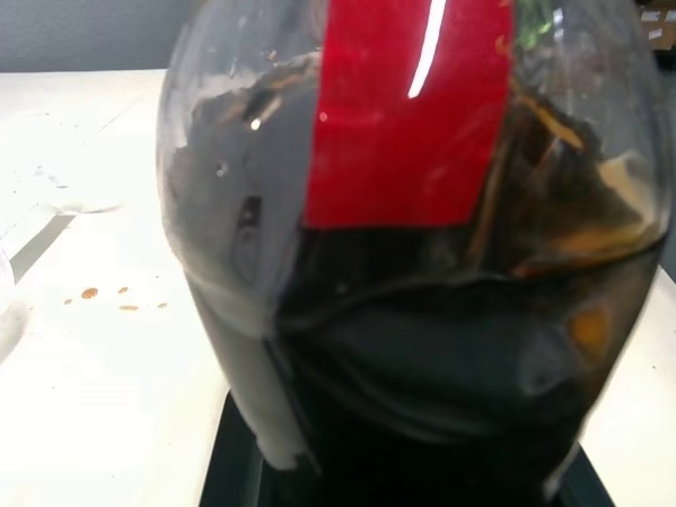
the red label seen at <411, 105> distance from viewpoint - 0.11 m
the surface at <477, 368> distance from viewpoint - 0.10 m
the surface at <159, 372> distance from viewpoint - 0.19 m
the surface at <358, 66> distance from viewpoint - 0.11 m
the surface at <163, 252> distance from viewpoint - 0.26 m
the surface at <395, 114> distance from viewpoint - 0.11 m
